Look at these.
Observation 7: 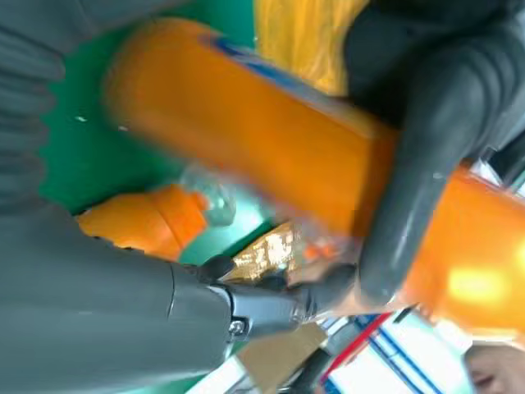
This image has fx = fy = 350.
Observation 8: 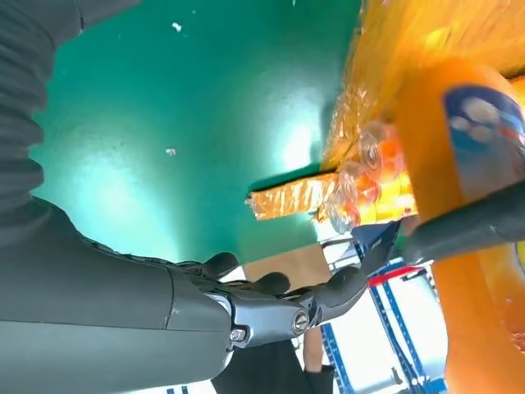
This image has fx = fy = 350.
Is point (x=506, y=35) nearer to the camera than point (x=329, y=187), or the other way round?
point (x=506, y=35)
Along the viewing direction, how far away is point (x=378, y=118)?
353 millimeters
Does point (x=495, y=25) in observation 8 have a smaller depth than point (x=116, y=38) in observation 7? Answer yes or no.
no
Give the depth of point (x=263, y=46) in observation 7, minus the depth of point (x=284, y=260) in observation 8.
-615 millimeters
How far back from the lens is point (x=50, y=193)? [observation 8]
321 millimeters
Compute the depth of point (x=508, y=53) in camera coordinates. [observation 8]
308 millimeters
